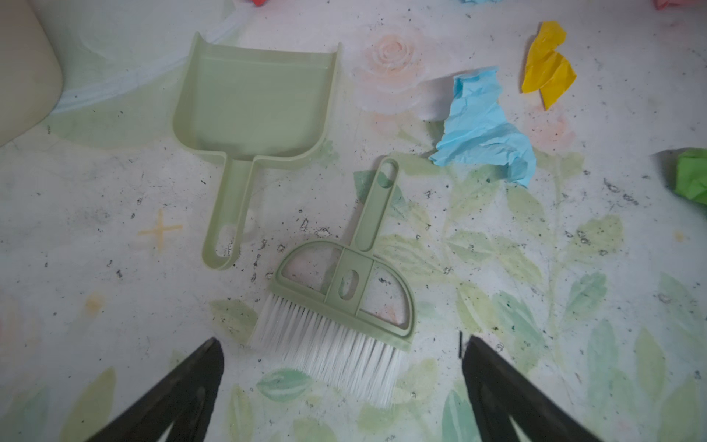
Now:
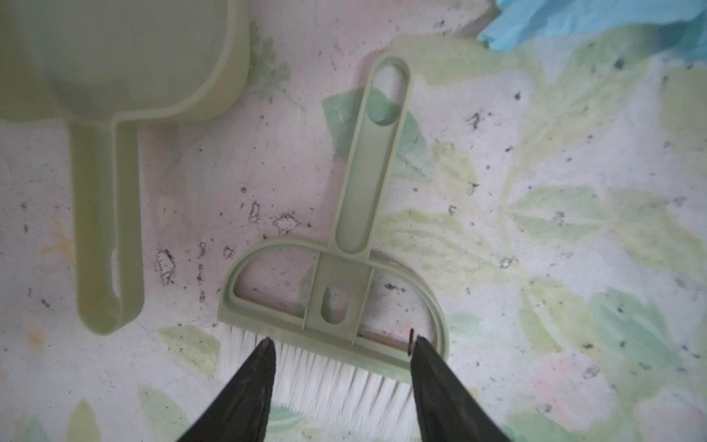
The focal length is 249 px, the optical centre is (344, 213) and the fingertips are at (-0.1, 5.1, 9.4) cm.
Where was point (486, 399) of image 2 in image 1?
[440, 368]
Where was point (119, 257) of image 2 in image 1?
[237, 227]
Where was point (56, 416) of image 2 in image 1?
[72, 386]
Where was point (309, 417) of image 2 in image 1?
[315, 383]
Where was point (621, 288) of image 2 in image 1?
[506, 291]
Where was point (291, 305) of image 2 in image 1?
[317, 287]
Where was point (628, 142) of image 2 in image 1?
[497, 214]
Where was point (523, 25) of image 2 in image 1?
[447, 157]
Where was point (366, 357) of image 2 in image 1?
[366, 324]
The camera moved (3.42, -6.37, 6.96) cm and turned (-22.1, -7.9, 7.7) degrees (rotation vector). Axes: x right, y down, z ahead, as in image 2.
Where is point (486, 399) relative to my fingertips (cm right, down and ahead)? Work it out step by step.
Match in image 1: (440, 368)
Lens distortion: small
With the camera's turn undone = (440, 368) rotated by (22.1, 7.9, -7.7) degrees = (478, 247)
Shift in y = 247 − 399 = -152 px
Pixels from centre = 247 − 213 = 34 px
Depth = (focal length × move down − pixels from centre × move ahead) / shift = (249 × (-6.37) − 34 × 6.96) / (-152) = (-1586.13 − 236.64) / (-152) = -1822.77 / (-152) = 12.0 cm
Right of the camera ≈ 6.9 cm
Down from the camera ≈ 8.4 cm
From the fingertips = (right, down, depth) − fingertips = (6.9, 8.4, 12.0) − (-0.1, 5.1, 9.4) = (7.0, 3.3, 2.6) cm
Between the fingers? no
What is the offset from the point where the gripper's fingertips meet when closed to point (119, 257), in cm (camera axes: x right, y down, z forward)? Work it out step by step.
Match in image 1: (237, 227)
Lens distortion: small
With the camera's turn undone = (237, 227) rotated by (22.1, 7.9, -7.7) degrees = (269, 142)
Shift in x = 269 − 119 = 150 px
Pixels from centre = 269 − 344 = -75 px
Depth = (focal length × move right − pixels from centre × move ahead) / shift = (249 × 3.42 − (-75) × 6.96) / 150 = (851.58 − (-522)) / 150 = 1373.58 / 150 = 9.2 cm
Right of the camera = (x − centre x) × depth / focal length = (119 − 344) × 9.2 / 249 = -8.3 cm
Down from the camera = (y − centre y) × depth / focal length = (257 − 213) × 9.2 / 249 = 1.6 cm
From the fingertips = (right, down, depth) − fingertips = (-8.3, 1.6, 9.2) − (-0.1, 5.1, 9.4) = (-8.2, -3.5, -0.2) cm
Between the fingers? no
